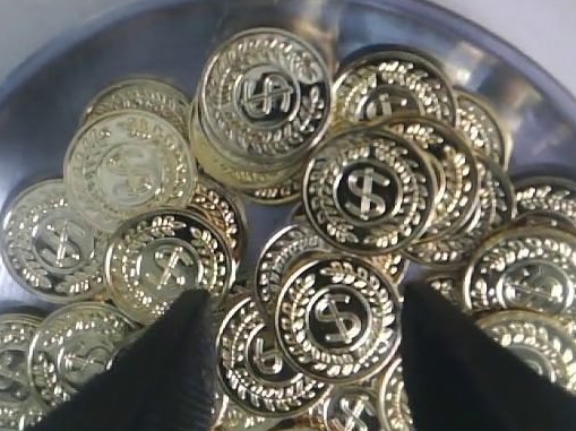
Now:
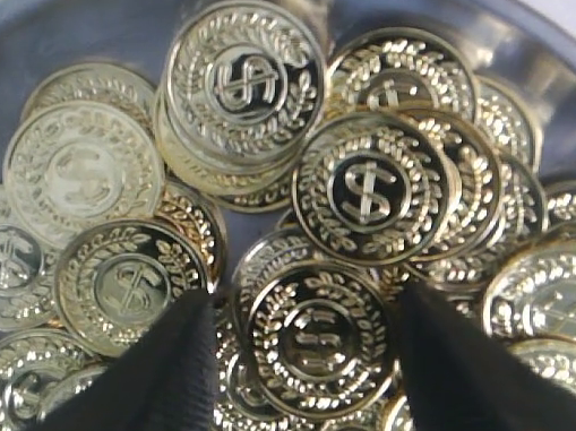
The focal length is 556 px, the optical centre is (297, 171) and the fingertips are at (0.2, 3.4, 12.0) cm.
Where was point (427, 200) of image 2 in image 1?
[416, 198]
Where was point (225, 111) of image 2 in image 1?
[249, 119]
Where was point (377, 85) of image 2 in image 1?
[374, 98]
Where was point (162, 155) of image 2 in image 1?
[195, 155]
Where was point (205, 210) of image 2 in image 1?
[230, 202]
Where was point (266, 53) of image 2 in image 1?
[283, 72]
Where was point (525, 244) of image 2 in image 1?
[498, 230]
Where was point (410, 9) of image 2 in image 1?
[401, 36]
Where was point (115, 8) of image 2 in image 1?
[158, 35]
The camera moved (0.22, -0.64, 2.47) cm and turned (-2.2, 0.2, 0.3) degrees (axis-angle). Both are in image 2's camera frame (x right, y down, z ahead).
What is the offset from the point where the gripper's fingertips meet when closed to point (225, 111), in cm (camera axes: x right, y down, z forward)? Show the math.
Match in image 1: (249, 119)
Lens distortion: small
With the camera's turn undone = (249, 119) rotated by (2.2, -0.2, -0.3) degrees = (247, 98)
Parallax in x = 247 - 225 = 22 px
Pixels from centre = 247 - 297 = -50 px
Depth = (focal length * move right - pixels from centre * move ahead) / parallax = (556 * 0.22 - (-50) * 2.47) / 22 = (122.32 - (-123.5)) / 22 = 245.82 / 22 = 11.2 cm
Right of the camera = (x - centre x) * depth / focal length = (225 - 297) * 11.2 / 556 = -1.5 cm
Down from the camera = (y - centre y) * depth / focal length = (111 - 171) * 11.2 / 556 = -1.2 cm
Offset = (right, down, depth) - fingertips = (-1.5, -1.2, 11.2) - (0.2, 3.4, 12.0) = (-1.7, -4.6, -0.8) cm
If I closed now, would that point be between the fingertips? no
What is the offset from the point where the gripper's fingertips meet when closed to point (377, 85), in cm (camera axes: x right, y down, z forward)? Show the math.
Match in image 1: (374, 98)
Lens distortion: small
With the camera's turn undone = (374, 98) rotated by (2.2, -0.2, -0.3) degrees = (372, 76)
Parallax in y = 76 - 85 = -9 px, too small to triangulate
Depth by eye: about 11.9 cm
Right of the camera = (x - centre x) * depth / focal length = (377 - 297) * 11.9 / 556 = 1.7 cm
Down from the camera = (y - centre y) * depth / focal length = (85 - 171) * 11.9 / 556 = -1.8 cm
Offset = (right, down, depth) - fingertips = (1.7, -1.8, 11.9) - (0.2, 3.4, 12.0) = (1.5, -5.2, -0.1) cm
If I closed now, would that point be between the fingertips? no
